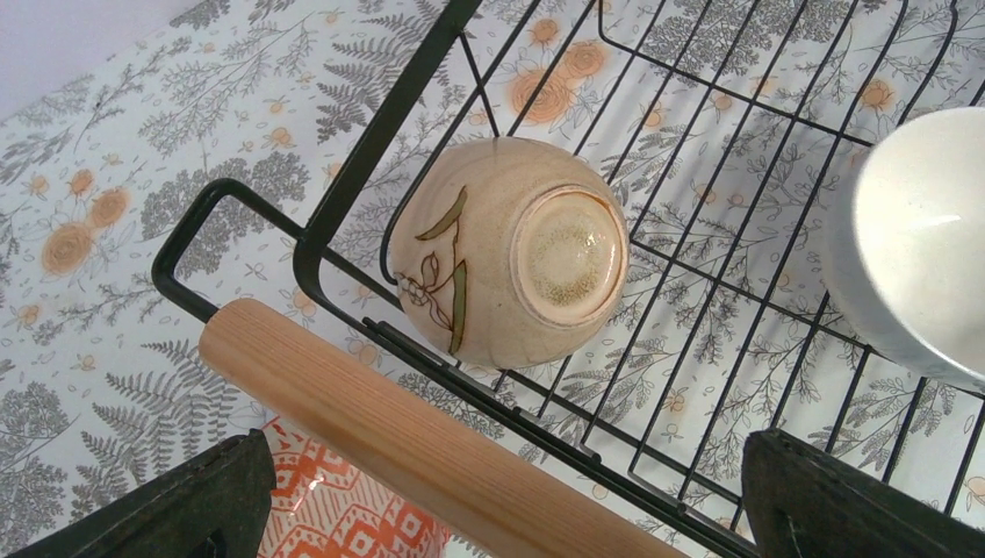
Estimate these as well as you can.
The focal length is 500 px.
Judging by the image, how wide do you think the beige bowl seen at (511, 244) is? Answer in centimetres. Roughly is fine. about 10 centimetres
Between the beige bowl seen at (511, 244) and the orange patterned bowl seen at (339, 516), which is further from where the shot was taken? the orange patterned bowl
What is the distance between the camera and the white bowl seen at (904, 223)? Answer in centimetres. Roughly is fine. about 23 centimetres
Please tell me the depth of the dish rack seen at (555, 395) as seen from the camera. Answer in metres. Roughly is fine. about 0.29 metres
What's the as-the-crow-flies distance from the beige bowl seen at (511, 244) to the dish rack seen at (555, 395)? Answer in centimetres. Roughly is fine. about 12 centimetres
